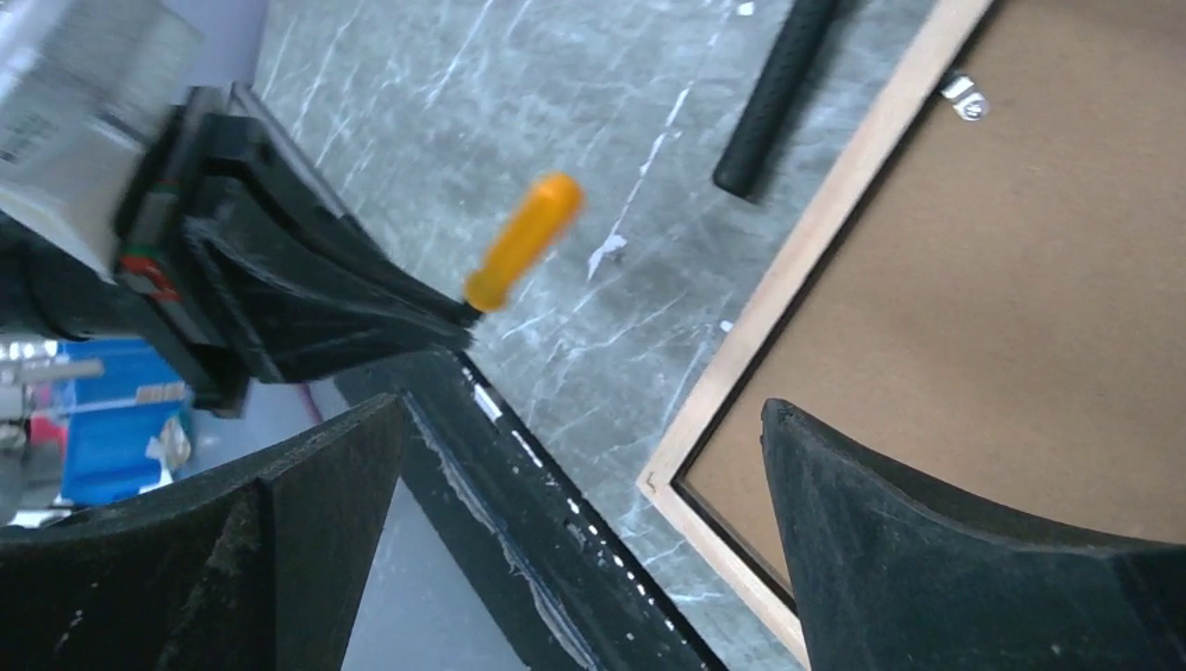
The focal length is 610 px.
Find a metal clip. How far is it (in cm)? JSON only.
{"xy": [961, 91], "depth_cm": 20.7}
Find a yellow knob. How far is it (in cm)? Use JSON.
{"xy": [550, 208], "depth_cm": 19.2}
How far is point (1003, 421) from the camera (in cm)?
20.4
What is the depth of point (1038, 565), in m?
0.05
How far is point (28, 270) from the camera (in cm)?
18.6
